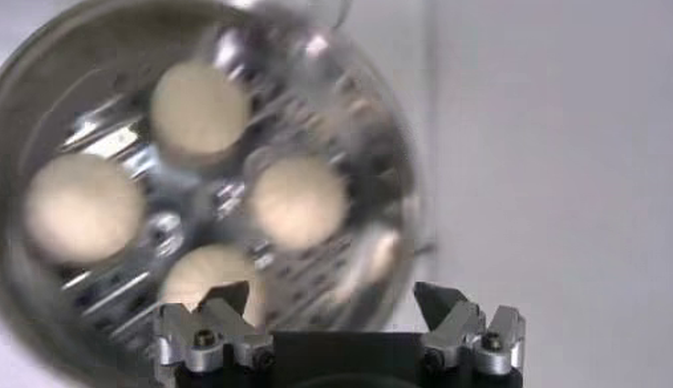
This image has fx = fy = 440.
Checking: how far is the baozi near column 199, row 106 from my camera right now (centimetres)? About 33.1 cm
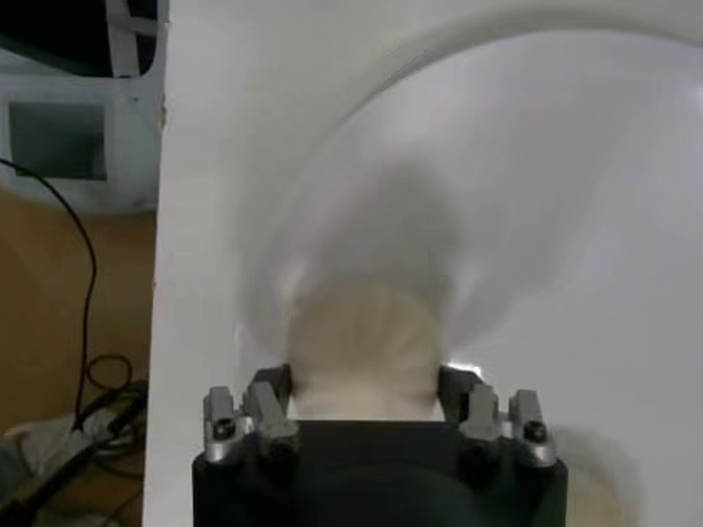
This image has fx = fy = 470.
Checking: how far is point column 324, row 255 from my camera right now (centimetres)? About 23.7 cm
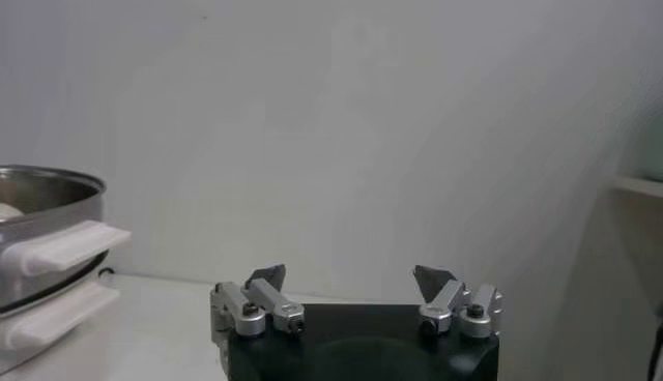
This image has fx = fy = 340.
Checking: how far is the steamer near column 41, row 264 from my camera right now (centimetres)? About 25.6 cm
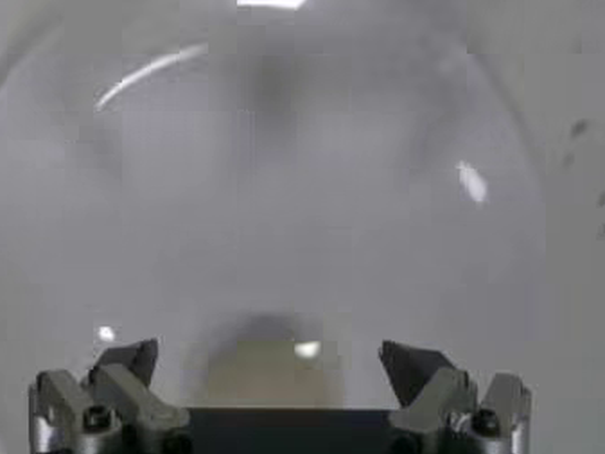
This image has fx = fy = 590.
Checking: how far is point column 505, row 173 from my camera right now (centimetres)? About 34.6 cm
